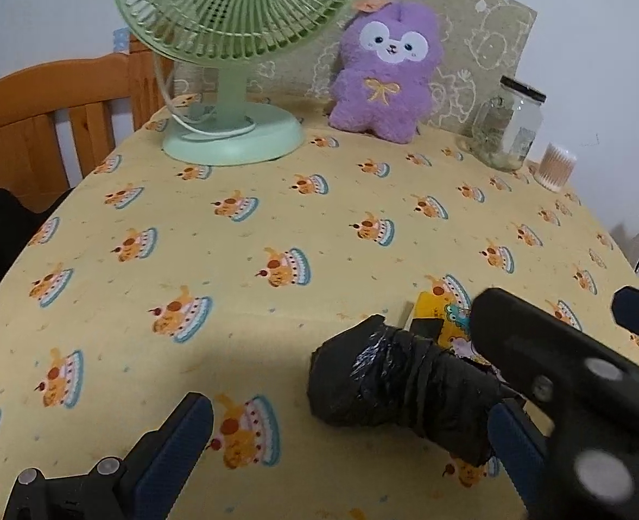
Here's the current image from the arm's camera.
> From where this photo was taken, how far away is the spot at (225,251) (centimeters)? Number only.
23.2
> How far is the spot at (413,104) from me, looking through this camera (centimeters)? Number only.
39.9
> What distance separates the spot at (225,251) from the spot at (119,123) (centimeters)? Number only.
49.6
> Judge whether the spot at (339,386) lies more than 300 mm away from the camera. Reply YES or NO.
NO
